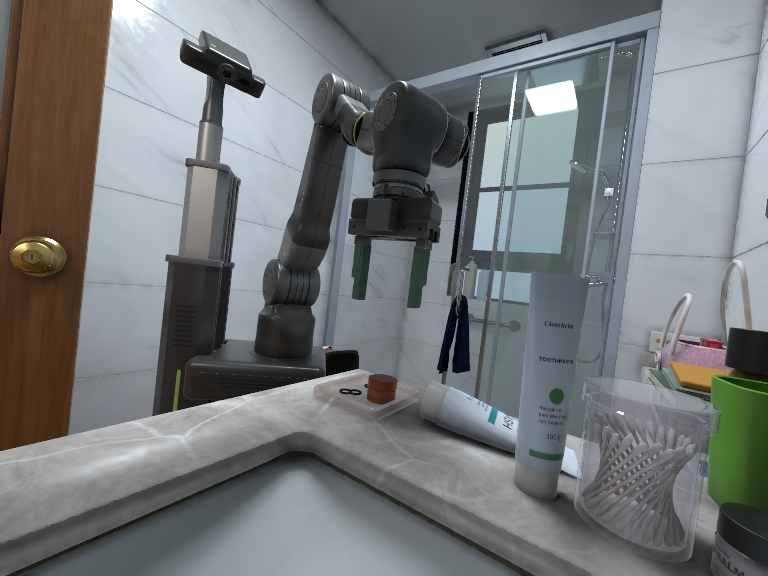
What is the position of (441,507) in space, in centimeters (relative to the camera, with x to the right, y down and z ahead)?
(4.1, 15.6, 24.0)

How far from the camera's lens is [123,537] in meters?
0.21

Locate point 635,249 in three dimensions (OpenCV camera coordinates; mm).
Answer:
(838, -128, 1125)

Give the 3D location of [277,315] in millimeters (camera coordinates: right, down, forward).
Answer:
(-256, 66, 812)

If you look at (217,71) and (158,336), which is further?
(158,336)

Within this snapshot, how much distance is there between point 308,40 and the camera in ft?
5.30

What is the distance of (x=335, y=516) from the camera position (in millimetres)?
279

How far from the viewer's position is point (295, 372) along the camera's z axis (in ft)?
2.49

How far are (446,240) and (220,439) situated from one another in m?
2.26

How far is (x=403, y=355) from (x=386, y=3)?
209.9cm

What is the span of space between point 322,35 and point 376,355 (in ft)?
6.16

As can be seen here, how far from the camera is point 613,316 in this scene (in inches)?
45.25

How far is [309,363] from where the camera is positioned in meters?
0.80

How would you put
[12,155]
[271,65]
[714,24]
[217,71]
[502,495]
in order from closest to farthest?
1. [502,495]
2. [12,155]
3. [217,71]
4. [714,24]
5. [271,65]

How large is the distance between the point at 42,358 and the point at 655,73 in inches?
71.43

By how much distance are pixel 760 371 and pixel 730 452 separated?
17.0cm

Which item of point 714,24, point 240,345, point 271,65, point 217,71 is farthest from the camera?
point 271,65

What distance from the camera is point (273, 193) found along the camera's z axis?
1.55 meters

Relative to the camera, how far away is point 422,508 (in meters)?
0.25

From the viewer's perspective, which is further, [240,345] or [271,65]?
[271,65]

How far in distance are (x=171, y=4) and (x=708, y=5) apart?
68.32 inches

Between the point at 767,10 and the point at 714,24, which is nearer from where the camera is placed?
the point at 767,10

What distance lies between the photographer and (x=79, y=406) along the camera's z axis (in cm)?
105.6
